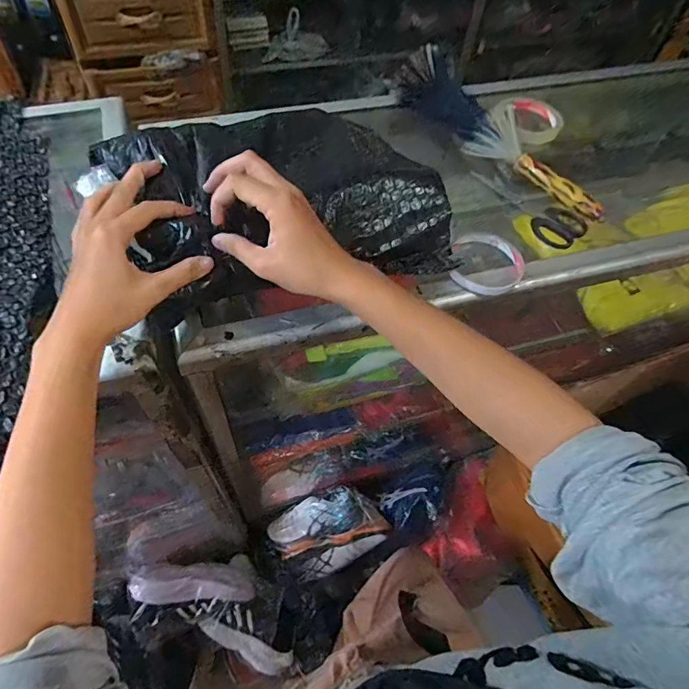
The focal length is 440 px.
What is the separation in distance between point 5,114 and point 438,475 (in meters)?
1.07

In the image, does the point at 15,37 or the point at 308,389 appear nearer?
the point at 308,389

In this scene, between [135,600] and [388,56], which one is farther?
[388,56]

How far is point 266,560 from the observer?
109.5cm

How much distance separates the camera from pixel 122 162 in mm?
360

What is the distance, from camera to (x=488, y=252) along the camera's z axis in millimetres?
499

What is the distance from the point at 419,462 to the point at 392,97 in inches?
32.15

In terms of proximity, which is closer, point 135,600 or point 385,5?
point 135,600

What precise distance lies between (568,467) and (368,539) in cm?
79.2

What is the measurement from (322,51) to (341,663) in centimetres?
183.0

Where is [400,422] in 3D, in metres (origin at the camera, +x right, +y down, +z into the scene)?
(0.139, 0.202, 1.144)

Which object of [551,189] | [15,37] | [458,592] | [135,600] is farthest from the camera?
[15,37]

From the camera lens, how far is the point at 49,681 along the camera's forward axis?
21.3cm

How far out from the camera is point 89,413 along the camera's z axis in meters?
0.29

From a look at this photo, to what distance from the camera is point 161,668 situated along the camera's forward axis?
3.131ft

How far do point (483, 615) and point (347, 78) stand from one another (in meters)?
1.80

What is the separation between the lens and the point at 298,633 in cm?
101.5

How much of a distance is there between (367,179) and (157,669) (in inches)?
44.70

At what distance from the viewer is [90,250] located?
0.30 m

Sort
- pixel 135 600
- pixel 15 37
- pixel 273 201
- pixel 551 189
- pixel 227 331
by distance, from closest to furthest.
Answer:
pixel 273 201, pixel 227 331, pixel 551 189, pixel 135 600, pixel 15 37

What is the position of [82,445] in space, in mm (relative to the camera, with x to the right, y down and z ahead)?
(-182, 70, 286)

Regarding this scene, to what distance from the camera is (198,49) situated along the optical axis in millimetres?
1317

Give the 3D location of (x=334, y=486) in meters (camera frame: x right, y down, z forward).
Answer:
(-0.029, 0.346, 1.055)
